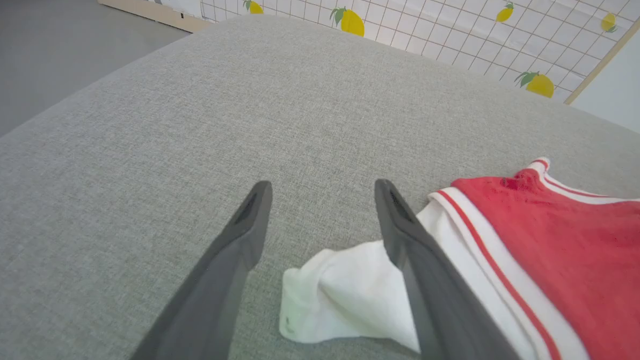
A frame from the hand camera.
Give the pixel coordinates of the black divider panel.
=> No black divider panel in this image
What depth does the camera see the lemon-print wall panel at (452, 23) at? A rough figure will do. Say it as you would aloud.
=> Seventy-one centimetres
